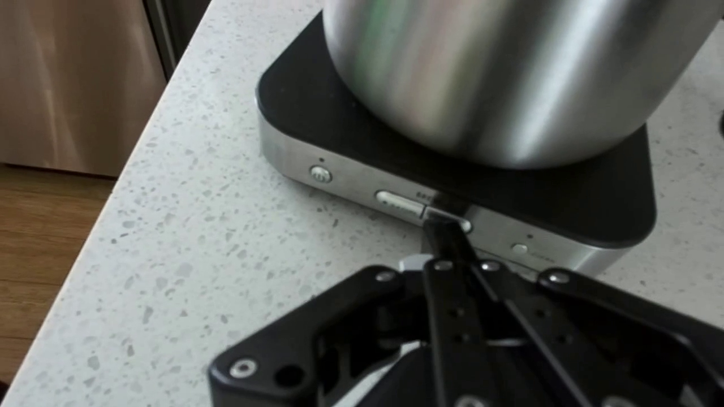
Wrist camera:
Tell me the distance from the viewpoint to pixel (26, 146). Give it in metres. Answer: 1.064
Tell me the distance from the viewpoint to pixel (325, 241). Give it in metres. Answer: 0.178
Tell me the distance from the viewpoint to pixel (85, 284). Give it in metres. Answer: 0.154
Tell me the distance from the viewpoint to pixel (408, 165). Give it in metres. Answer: 0.162
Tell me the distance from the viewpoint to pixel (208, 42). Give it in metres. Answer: 0.250
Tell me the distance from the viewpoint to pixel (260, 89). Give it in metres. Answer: 0.176
